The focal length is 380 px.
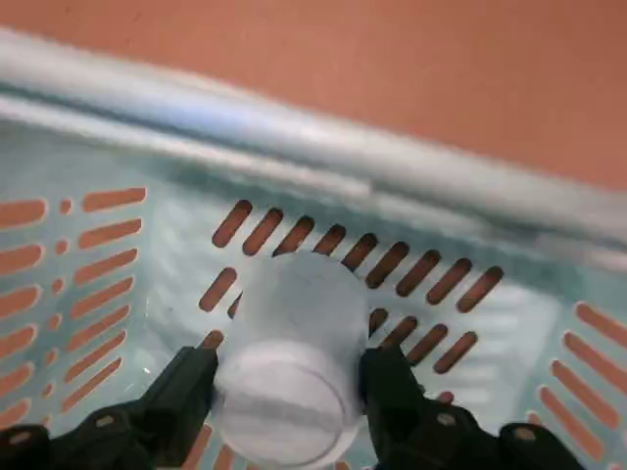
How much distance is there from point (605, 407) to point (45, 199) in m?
0.24

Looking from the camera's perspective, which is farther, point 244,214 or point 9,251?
point 244,214

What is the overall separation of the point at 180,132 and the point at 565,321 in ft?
0.72

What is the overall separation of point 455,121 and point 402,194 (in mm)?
157

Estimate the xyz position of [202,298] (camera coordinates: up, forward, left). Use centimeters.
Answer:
(-3.6, 22.9, 6.9)

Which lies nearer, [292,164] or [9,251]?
[292,164]

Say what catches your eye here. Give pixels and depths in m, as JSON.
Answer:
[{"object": "pale-blue plastic cup", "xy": [295, 323], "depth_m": 0.127}]

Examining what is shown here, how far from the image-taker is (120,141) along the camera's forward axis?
0.209ft

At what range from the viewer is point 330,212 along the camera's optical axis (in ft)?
0.69

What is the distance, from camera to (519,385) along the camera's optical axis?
22.3 cm

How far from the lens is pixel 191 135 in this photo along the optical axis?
0.06 m

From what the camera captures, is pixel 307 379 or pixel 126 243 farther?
pixel 126 243

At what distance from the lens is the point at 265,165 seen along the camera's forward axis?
2.43 inches

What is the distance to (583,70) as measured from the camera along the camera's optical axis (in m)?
0.19

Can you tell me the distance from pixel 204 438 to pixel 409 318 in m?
0.14

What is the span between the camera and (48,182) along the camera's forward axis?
0.13m

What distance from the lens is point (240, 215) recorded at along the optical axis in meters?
0.22

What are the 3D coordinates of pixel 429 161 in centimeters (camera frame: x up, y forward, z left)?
(1.2, 5.8, -1.7)
